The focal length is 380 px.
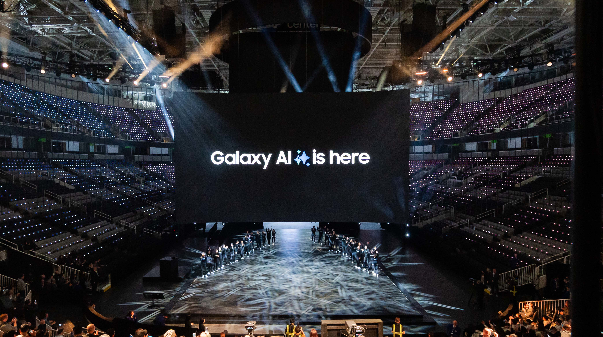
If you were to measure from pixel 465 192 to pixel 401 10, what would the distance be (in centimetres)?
1463

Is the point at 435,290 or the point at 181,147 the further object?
the point at 435,290

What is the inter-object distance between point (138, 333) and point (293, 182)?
3.83 m

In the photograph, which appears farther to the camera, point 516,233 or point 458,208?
point 458,208

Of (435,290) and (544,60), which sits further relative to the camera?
(544,60)

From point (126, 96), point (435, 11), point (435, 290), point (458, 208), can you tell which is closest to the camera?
point (435, 11)

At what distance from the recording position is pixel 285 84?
496 cm

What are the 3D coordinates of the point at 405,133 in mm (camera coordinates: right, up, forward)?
(1097, 371, 4081)

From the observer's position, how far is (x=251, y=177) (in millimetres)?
4114

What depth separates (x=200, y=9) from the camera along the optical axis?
502 inches

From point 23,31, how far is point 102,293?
40.9 feet

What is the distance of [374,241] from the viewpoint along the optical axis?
20621 mm

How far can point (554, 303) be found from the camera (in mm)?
10084

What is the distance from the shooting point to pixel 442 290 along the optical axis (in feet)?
41.8

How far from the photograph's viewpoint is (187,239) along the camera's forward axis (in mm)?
21123

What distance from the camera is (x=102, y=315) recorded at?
1005 centimetres

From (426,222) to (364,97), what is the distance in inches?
747

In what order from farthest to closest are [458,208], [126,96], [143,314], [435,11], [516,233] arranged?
[126,96], [458,208], [516,233], [143,314], [435,11]

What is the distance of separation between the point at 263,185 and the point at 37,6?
14091 mm

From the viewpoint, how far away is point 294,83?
495cm

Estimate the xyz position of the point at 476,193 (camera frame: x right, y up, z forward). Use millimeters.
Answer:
(10116, -1423, 22468)

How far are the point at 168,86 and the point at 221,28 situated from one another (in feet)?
71.0

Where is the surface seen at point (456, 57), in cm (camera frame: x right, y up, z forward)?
(814, 583, 2040)
